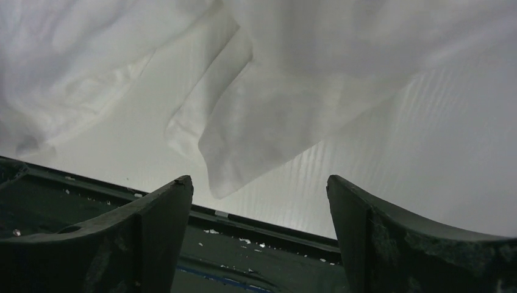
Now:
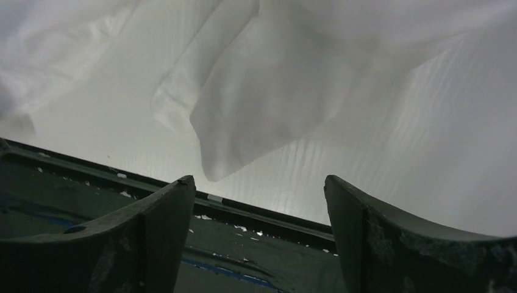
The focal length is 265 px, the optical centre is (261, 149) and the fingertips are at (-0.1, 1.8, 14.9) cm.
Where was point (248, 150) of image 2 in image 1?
[248, 170]
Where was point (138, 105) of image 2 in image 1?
[154, 134]
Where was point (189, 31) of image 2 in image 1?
[197, 73]
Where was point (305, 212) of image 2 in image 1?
[304, 225]
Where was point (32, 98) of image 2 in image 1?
[64, 130]
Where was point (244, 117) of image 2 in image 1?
[244, 142]
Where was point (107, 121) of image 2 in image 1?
[127, 149]
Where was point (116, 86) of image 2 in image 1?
[135, 119]
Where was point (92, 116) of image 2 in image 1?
[114, 145]
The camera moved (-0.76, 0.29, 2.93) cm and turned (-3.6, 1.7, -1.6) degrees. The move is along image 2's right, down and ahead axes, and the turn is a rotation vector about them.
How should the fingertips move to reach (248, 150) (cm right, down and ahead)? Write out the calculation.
Match in image 1: (248, 170)
Lens distortion: small
With the camera's turn undone = (248, 170) rotated by (3.6, -1.7, 1.6) degrees = (240, 153)
Disparity in x = 240 - 248 = -8 px, too small to triangulate
Depth by eye ≈ 19.4 cm
Right of the camera = (x - centre x) × depth / focal length = (248 - 261) × 19.4 / 265 = -1.0 cm
Down from the camera = (y - centre y) × depth / focal length = (150 - 149) × 19.4 / 265 = 0.1 cm
Offset = (right, down, depth) - fingertips = (-1.0, 0.1, 19.4) - (-0.1, 1.8, 14.9) = (-0.9, -1.7, 4.5) cm
Between the fingers? no
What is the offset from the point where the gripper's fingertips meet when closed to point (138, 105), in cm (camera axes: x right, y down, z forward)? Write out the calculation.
Match in image 1: (154, 134)
Lens distortion: small
With the camera's turn undone = (154, 134) rotated by (3.6, -1.7, 1.6) degrees = (145, 114)
Disparity in y = 114 - 105 = 9 px, too small to triangulate
Depth by eye ≈ 19.6 cm
Right of the camera = (x - centre x) × depth / focal length = (138 - 261) × 19.6 / 265 = -9.1 cm
Down from the camera = (y - centre y) × depth / focal length = (105 - 149) × 19.6 / 265 = -3.3 cm
Offset = (right, down, depth) - fingertips = (-9.1, -3.3, 19.6) - (-0.1, 1.8, 14.9) = (-9.0, -5.1, 4.7) cm
Between the fingers? no
